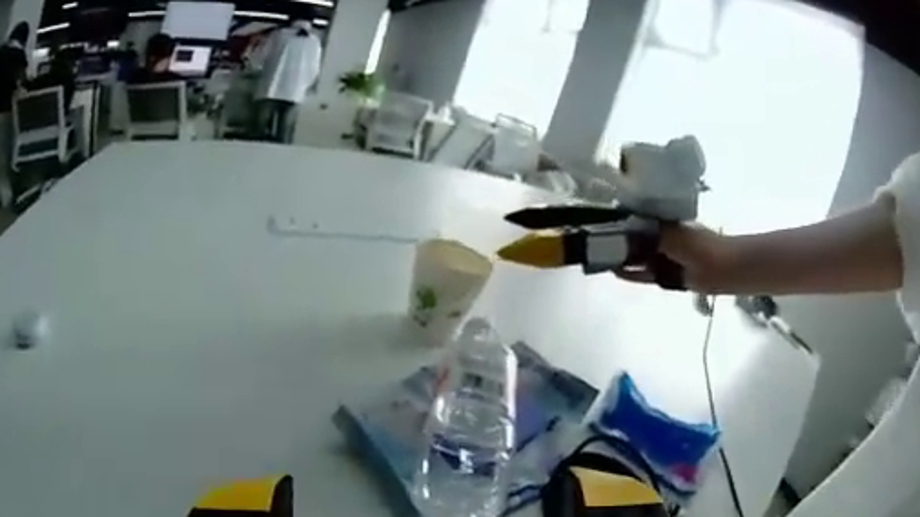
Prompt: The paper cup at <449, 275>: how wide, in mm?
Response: 60 millimeters

